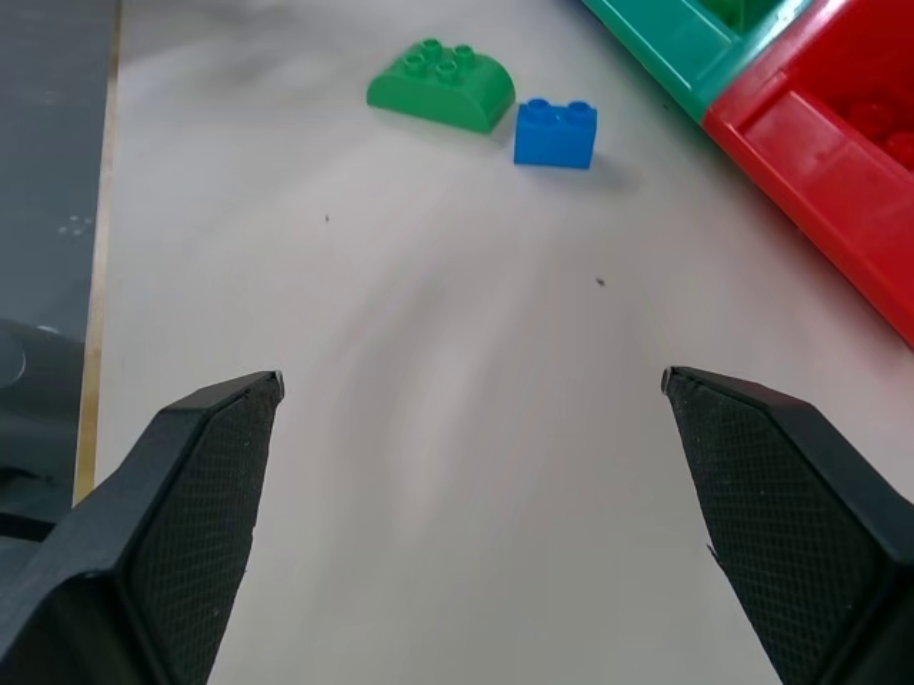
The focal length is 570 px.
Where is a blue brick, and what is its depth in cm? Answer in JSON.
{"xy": [554, 130], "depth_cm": 22.4}
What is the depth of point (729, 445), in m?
0.083
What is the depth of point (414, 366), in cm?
18.9
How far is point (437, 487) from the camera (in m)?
0.163
